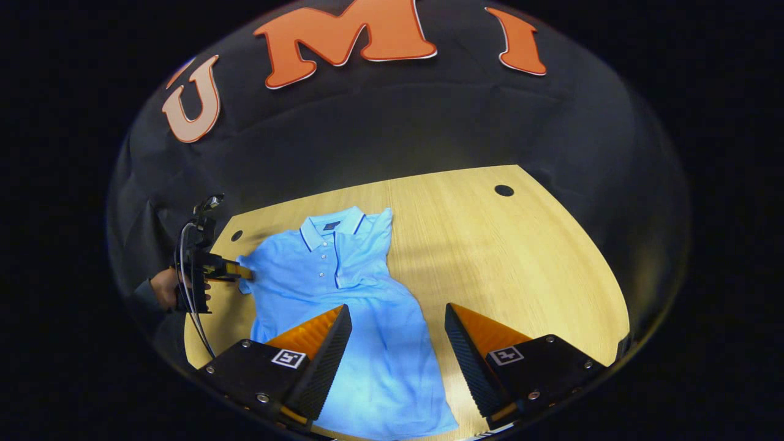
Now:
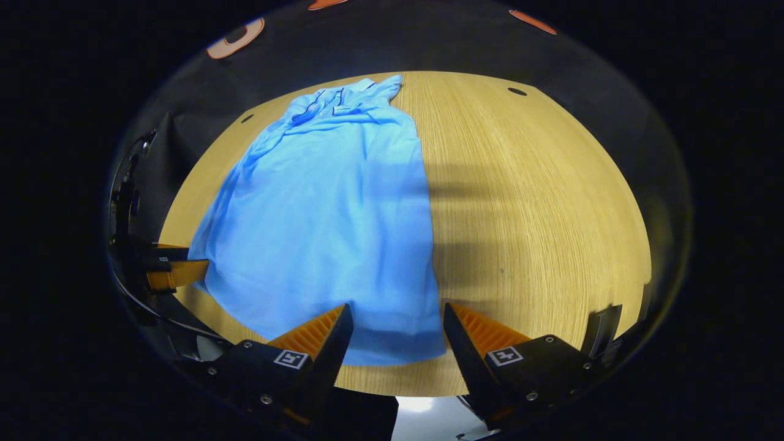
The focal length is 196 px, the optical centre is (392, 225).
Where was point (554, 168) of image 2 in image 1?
[542, 311]
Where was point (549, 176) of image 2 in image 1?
[537, 325]
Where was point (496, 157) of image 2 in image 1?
hidden
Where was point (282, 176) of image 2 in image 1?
hidden
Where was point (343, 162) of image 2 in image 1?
[366, 353]
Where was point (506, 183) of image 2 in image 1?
hidden
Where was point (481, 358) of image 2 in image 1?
on the gripper
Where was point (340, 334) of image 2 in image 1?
on the gripper
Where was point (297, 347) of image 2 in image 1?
on the gripper
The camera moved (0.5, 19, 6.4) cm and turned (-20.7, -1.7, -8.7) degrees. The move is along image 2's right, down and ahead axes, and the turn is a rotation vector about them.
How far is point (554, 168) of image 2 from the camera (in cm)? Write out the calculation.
Same point in image 1: (542, 311)
Lens distortion: too large to triangulate
Depth by eye ~ 18.7 cm
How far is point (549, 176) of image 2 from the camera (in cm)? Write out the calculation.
Same point in image 1: (537, 325)
Lens distortion: too large to triangulate
Depth by eye ~ 18.1 cm
